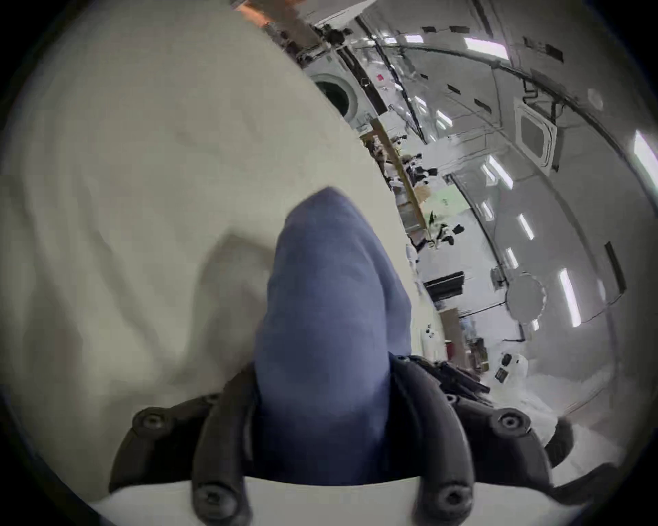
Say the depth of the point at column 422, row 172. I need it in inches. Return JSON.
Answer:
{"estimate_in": 146.3}
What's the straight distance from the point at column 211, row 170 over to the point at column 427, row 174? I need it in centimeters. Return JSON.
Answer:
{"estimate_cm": 469.8}
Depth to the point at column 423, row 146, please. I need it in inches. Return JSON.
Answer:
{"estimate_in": 213.5}
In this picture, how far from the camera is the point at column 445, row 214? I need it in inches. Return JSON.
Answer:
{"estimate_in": 170.8}
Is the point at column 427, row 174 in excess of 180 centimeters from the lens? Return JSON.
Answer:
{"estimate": true}
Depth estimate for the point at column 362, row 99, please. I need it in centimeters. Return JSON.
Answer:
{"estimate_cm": 99.0}
